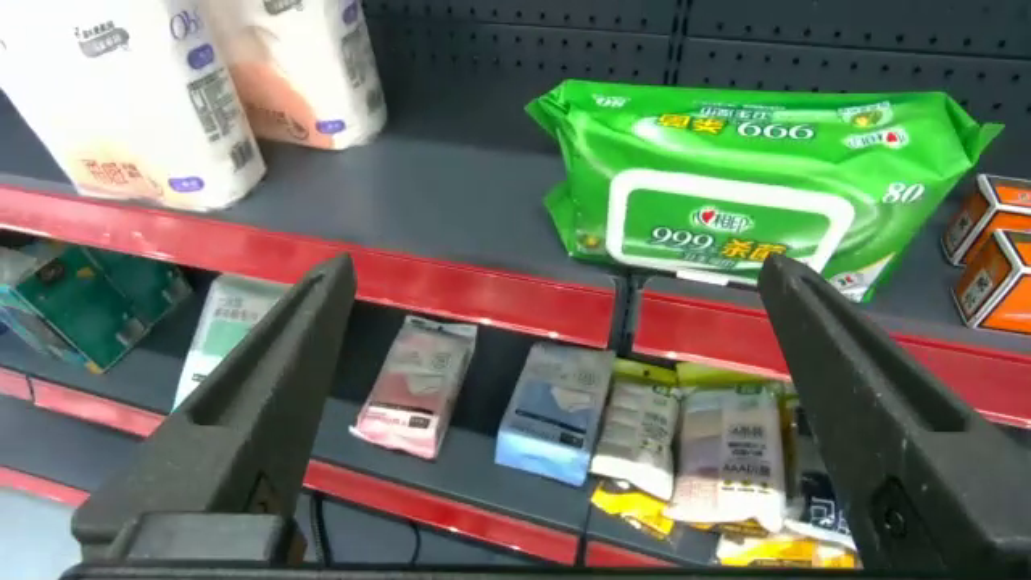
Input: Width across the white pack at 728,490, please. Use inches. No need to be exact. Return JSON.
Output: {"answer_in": 4}
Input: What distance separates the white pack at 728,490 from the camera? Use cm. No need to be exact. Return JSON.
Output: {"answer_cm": 57}
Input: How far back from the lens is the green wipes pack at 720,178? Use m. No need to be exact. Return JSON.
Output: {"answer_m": 0.26}
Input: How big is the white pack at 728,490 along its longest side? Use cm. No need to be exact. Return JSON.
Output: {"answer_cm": 17}
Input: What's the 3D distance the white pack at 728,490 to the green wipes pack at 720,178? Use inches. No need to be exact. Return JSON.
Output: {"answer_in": 17}
